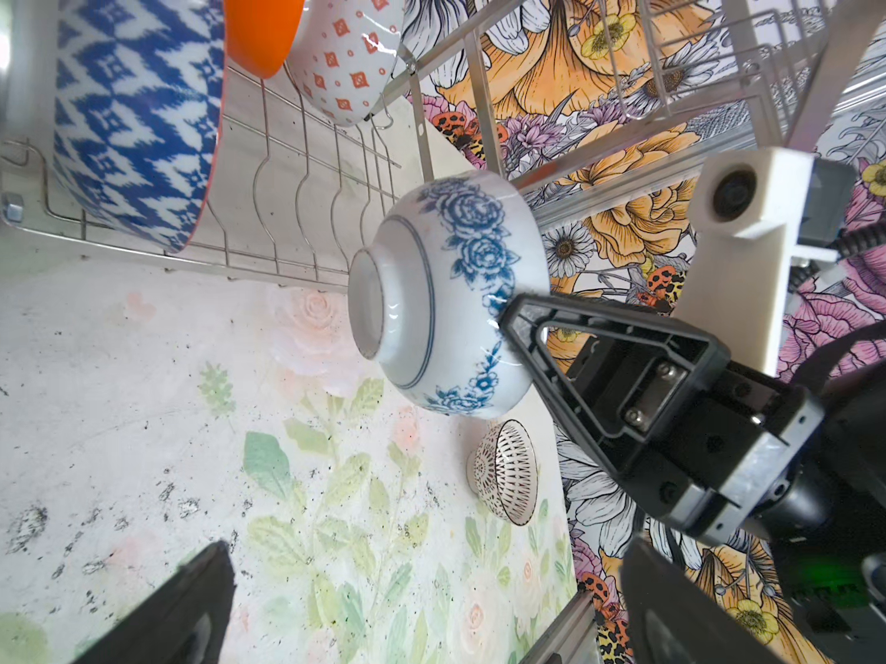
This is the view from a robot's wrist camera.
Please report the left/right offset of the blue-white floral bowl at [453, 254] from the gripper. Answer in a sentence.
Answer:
The lateral shift required before the jaws line up with the blue-white floral bowl at [453, 254] is 1.1 cm to the right.
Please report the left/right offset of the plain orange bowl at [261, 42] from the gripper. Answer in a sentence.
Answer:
The lateral shift required before the jaws line up with the plain orange bowl at [261, 42] is 9.6 cm to the left.
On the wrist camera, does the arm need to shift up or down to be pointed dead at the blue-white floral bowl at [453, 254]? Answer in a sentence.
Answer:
In the wrist camera image, pointing straight at the blue-white floral bowl at [453, 254] requires the gripper to move up.
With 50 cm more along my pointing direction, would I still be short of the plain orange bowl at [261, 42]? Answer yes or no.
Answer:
No
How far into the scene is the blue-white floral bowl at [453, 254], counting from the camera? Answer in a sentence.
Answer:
The distance between the camera and the blue-white floral bowl at [453, 254] comes out to 15.3 cm.
